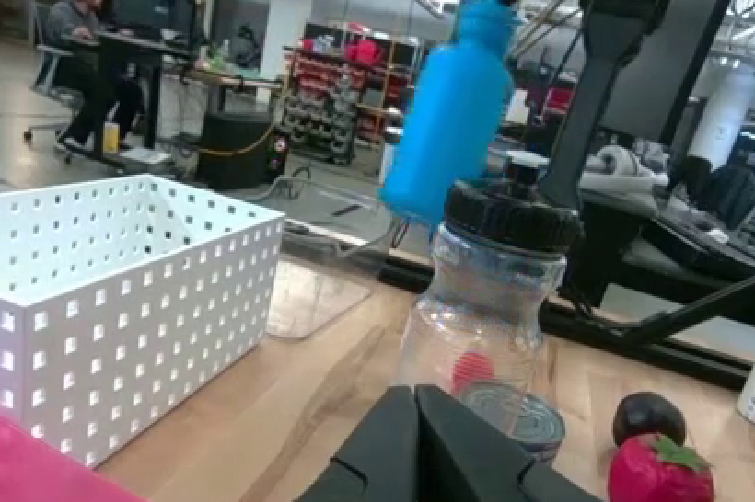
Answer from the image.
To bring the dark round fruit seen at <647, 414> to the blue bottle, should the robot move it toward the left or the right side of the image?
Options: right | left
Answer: left
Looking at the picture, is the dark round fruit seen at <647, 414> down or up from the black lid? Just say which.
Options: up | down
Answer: down
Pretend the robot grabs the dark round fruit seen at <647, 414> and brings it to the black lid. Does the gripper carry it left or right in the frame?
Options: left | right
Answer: left
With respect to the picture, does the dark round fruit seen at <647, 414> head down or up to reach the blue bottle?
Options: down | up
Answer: up
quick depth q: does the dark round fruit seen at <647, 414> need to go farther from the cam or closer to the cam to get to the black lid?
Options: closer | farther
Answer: closer
